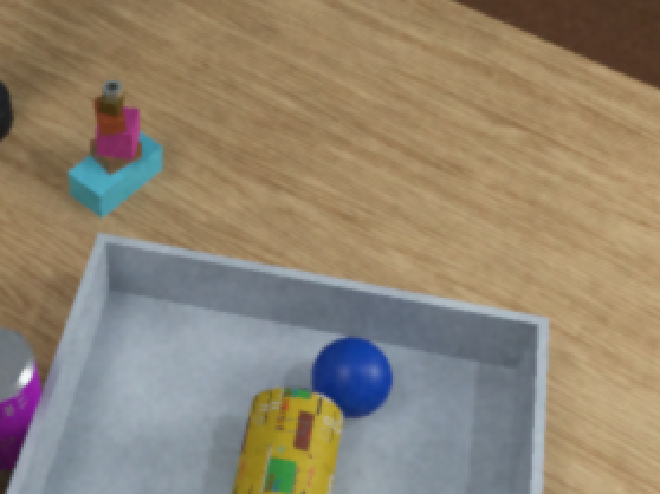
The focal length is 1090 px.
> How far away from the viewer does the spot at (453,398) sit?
94.4 cm
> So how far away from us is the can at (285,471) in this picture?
80.4 cm
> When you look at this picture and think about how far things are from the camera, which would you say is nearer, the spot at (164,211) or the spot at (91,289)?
The spot at (91,289)
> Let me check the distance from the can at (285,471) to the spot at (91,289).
22.7 cm
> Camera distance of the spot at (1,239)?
99.1 cm
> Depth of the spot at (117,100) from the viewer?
94.5 cm
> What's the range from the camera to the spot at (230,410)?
91.1 cm
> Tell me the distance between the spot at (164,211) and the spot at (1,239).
15.6 cm
